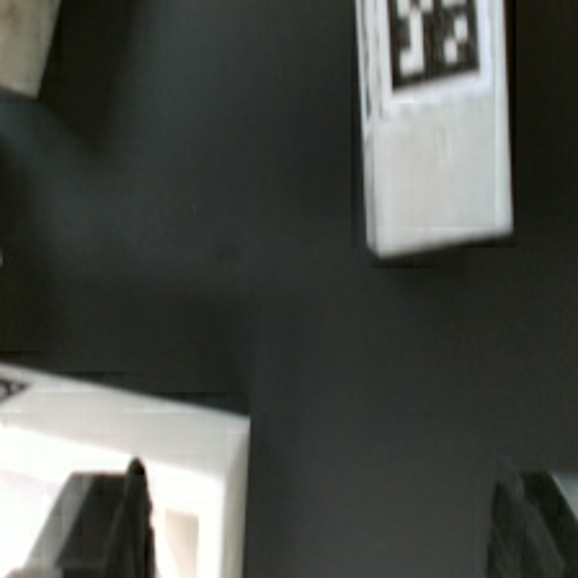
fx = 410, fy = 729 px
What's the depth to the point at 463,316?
Approximately 12.6 centimeters.
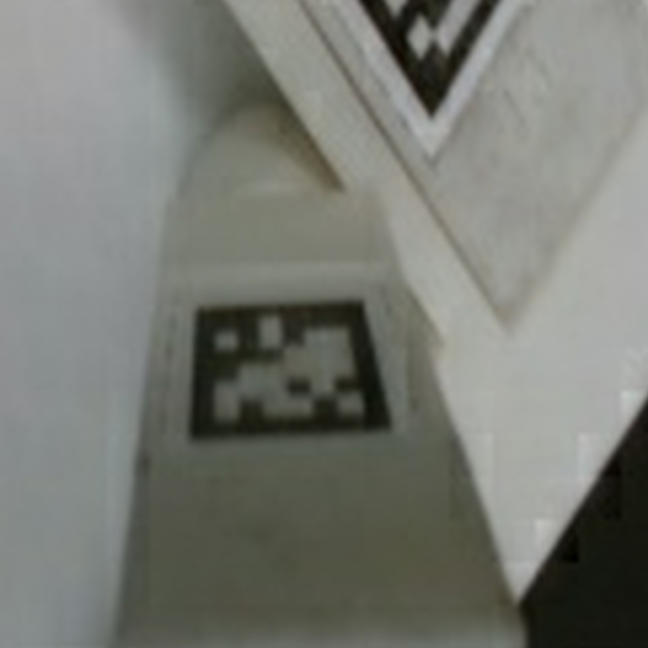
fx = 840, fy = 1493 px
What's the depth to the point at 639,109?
Approximately 12.6 centimeters.
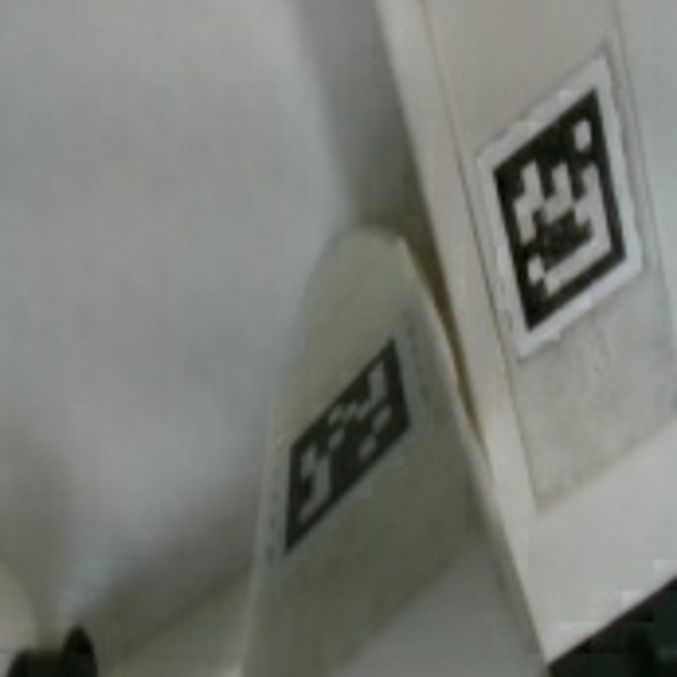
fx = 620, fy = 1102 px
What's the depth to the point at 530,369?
Approximately 12.7 centimeters.
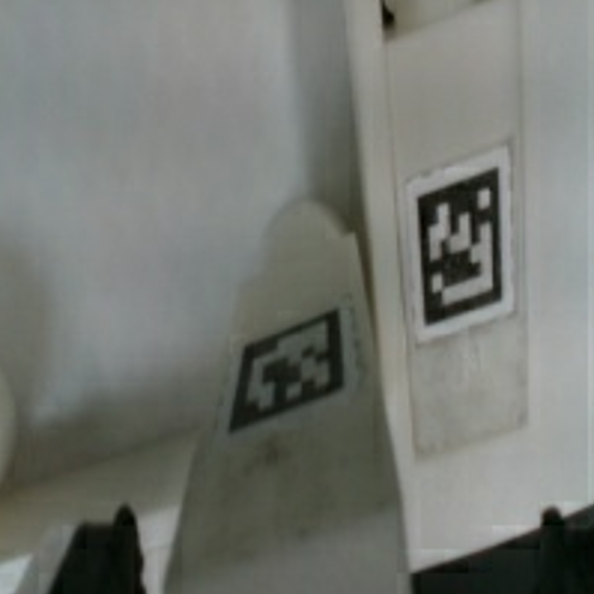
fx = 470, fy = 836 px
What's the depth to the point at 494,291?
Approximately 12.3 centimeters.
